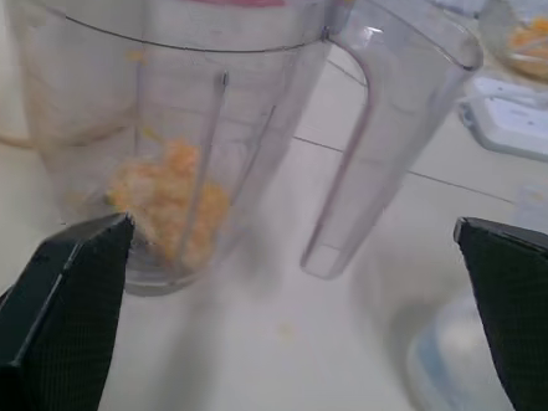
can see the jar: Yes
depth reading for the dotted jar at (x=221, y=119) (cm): No dotted jar in this image
